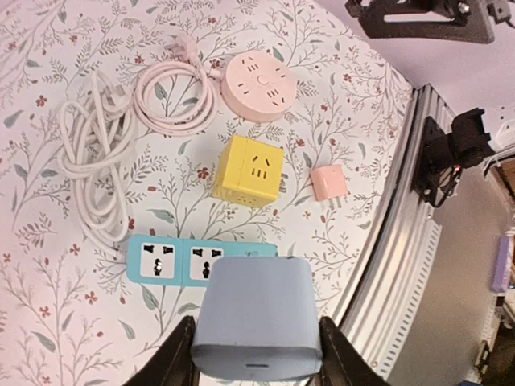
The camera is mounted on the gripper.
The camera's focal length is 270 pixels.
Looking at this photo, what's the depth of the pink plug at <327, 178>? Report lengths in metres. Reply in plain English.
Answer: Along the camera's viewing axis, the pink plug at <327, 178> is 0.343 metres out.
Looking at this photo, what's the depth of the teal power strip? Report lengths in metres. Reply in plain English.
Answer: Along the camera's viewing axis, the teal power strip is 0.252 metres out.
Looking at this photo, what's the depth of the yellow cube adapter? Report lengths in metres. Reply in plain English.
Answer: Along the camera's viewing axis, the yellow cube adapter is 0.271 metres out.
What is the direct line distance between the teal power strip at <158, 260> and the yellow cube adapter at <247, 181>? Report lengths in metres. Reply in plain English.
Answer: The direct distance between the teal power strip at <158, 260> and the yellow cube adapter at <247, 181> works out to 0.119 metres.
